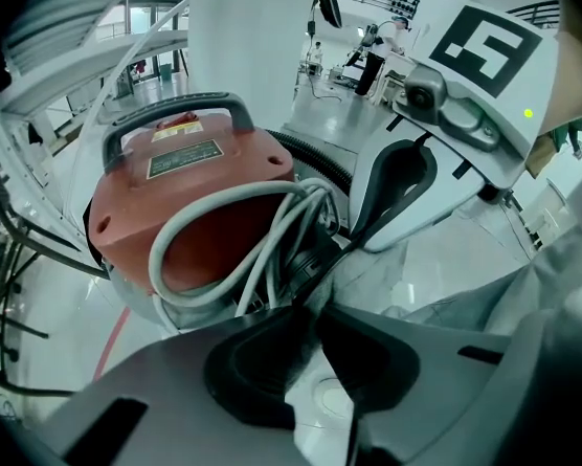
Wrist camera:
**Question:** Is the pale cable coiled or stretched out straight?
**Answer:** The pale cable is looped in coils.

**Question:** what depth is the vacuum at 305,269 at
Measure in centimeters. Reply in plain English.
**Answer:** The distance from the camera to the vacuum at 305,269 is 12.2cm.

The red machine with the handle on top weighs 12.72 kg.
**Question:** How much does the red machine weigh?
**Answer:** The red machine weighs 12.72 kg.

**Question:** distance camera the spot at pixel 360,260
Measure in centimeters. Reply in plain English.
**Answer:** The spot at pixel 360,260 lies at roughly 11.7cm from the camera.

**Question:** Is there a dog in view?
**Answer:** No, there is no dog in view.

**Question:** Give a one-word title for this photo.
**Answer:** Workshop

